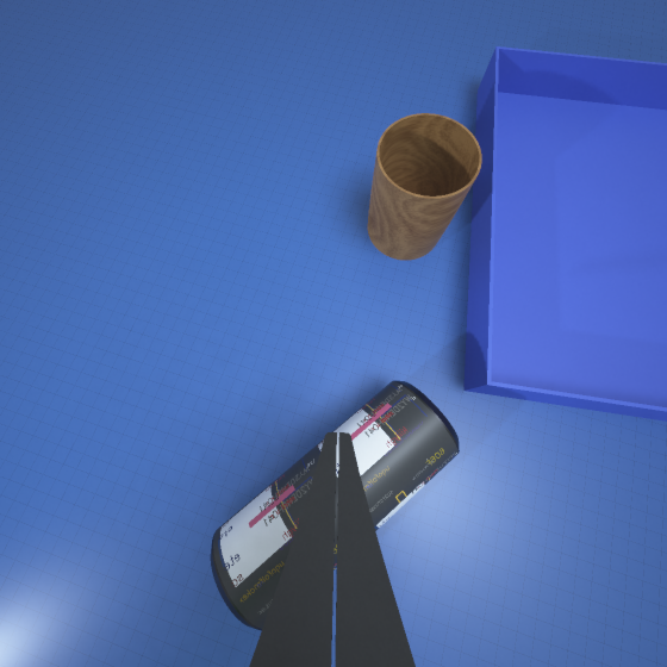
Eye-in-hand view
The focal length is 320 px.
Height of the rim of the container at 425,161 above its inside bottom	7 centimeters
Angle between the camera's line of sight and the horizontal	74°
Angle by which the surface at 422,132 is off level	90°
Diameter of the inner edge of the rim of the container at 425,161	6 centimeters
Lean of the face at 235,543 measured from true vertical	52°
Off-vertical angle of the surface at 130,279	90°
